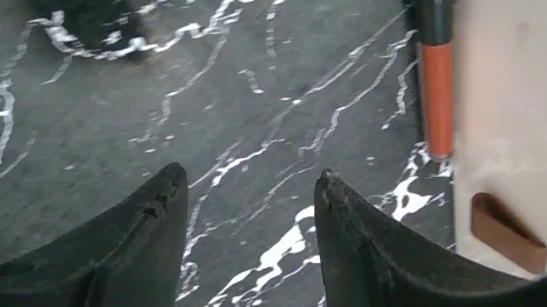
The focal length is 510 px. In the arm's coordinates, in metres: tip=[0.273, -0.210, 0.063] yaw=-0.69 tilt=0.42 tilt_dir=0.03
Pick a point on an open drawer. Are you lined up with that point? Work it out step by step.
Open drawer: at (540, 91)
Where the gripper would land: (209, 99)
Gap right in the image ≈ 0.099 m
Gap up in the image ≈ 0.014 m
Image right, in the arm's axes = (cos(yaw), sin(yaw)) = (cos(-0.69), sin(-0.69)) = (0.771, -0.637)
Image up, in the arm's axes = (-sin(yaw), cos(yaw)) = (0.637, 0.771)
Move = gap right × image right + gap up × image up = 0.099 × (0.771, -0.637) + 0.014 × (0.637, 0.771) = (0.085, -0.052) m
Goal = tip + move = (0.273, -0.210) + (0.085, -0.052) = (0.358, -0.262) m
Distance to move = √(0.085² + (-0.052)²) = 0.100 m
Lined up (within 0.02 m)? 0.100 ≥ 0.02, so no
